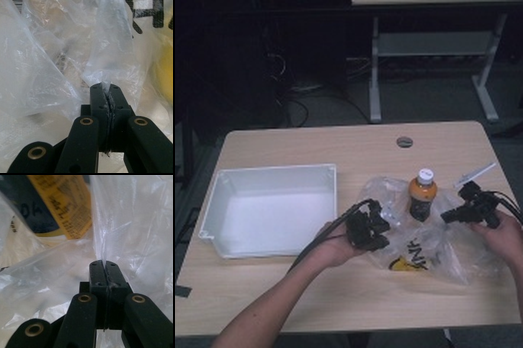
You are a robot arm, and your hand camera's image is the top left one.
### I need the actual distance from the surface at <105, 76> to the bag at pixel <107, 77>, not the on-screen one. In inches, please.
About 0.1 inches apart.

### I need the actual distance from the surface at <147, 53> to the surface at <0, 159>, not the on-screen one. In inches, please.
About 6.3 inches apart.

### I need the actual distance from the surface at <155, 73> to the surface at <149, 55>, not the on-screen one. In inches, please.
About 0.7 inches apart.

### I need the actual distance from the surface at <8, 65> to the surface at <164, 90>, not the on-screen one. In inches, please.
About 5.3 inches apart.

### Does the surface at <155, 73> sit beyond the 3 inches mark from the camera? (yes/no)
yes

